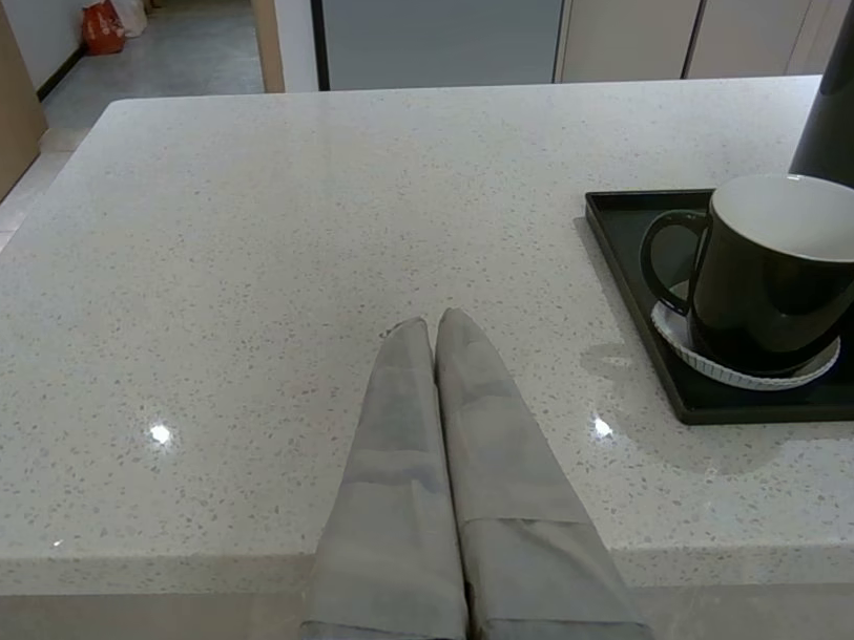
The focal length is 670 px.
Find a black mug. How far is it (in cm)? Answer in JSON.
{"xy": [772, 296], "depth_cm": 31.9}
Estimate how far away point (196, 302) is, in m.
0.432
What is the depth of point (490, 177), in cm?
56.6
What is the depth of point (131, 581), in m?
0.304
